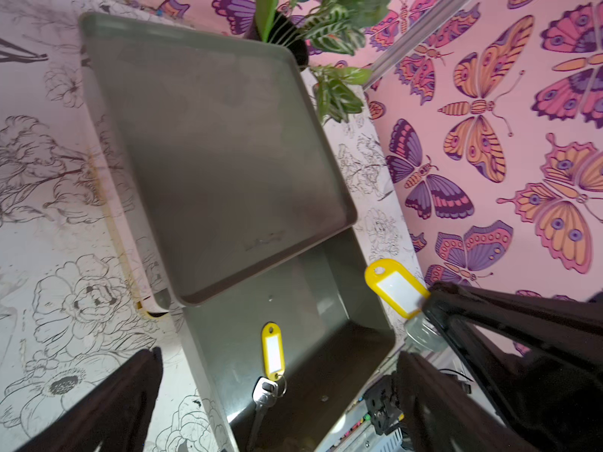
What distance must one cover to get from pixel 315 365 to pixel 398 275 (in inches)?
7.08

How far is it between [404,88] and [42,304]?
2.930 ft

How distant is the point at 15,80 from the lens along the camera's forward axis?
0.928 ft

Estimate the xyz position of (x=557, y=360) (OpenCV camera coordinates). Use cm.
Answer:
(10.8, 5.3, 11.8)

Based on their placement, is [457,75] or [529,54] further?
[457,75]

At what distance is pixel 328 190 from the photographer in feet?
0.866

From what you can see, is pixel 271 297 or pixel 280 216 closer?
pixel 280 216

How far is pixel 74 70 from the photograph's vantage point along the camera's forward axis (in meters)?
0.326

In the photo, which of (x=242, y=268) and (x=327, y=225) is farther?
(x=327, y=225)

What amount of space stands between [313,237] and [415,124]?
2.176 feet

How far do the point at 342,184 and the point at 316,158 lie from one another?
0.128ft

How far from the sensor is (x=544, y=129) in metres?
0.566

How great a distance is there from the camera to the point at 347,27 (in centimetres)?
29.4

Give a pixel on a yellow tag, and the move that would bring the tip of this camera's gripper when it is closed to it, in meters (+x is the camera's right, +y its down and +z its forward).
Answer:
(273, 352), offset (-0.020, 0.065, 0.148)

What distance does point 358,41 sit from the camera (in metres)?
0.312

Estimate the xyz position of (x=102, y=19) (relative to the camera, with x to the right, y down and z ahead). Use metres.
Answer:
(-0.136, -0.132, 0.159)

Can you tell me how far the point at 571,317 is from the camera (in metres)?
0.124

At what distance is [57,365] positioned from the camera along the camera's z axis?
0.818ft
